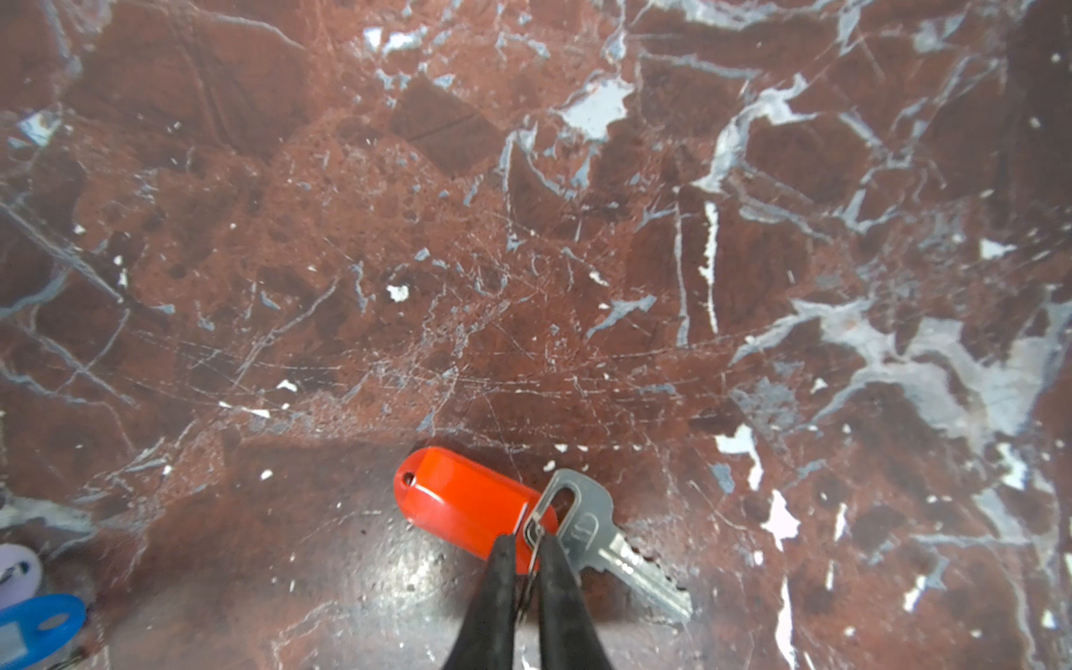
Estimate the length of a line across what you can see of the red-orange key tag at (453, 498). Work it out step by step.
Physical size: about 3.7 cm
Edge pixels: (396, 472), (517, 528)
Size in pixels = sqrt((517 - 396)^2 + (528 - 472)^2) = 133 px
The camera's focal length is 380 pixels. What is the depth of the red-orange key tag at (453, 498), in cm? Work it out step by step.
Depth = focal length * physical size / size in pixels = 380 * 3.7 / 133 = 10.6 cm
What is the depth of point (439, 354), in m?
0.112
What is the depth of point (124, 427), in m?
0.115
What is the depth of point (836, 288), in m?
0.109
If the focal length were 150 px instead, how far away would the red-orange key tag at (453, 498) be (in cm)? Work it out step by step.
Depth = focal length * physical size / size in pixels = 150 * 3.7 / 133 = 4.2 cm
